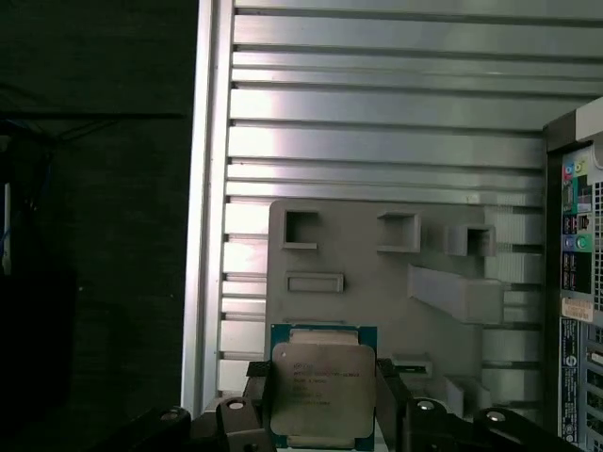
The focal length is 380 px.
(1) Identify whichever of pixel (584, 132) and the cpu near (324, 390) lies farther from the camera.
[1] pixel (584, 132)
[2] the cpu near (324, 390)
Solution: [1] pixel (584, 132)
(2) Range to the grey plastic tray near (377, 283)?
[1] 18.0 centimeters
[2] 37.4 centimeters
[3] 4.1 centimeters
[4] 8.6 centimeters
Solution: [2] 37.4 centimeters
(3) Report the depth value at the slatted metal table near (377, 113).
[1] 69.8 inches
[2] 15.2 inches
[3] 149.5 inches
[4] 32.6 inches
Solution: [2] 15.2 inches
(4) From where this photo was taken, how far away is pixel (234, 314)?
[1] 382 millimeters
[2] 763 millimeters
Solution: [1] 382 millimeters
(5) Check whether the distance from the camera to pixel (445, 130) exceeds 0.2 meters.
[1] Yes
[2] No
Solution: [1] Yes
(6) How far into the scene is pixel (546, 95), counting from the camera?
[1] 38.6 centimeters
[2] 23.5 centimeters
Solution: [1] 38.6 centimeters
